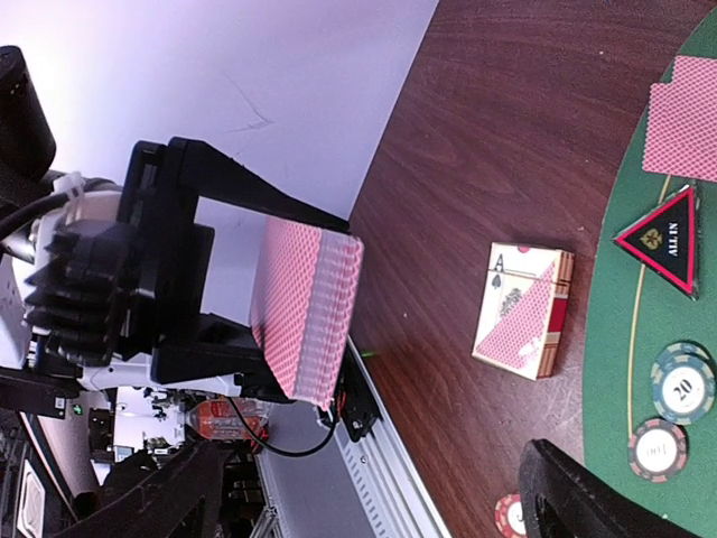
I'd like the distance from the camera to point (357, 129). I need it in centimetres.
Point (357, 129) sits about 52.9 cm away.
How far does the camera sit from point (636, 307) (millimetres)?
Its depth is about 192 mm.
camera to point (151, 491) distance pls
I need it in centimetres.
Roughly 6.4 cm from the viewpoint.
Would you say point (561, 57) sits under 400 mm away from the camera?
yes
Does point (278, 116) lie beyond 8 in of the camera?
yes
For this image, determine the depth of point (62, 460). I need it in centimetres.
Point (62, 460) sits about 298.2 cm away.
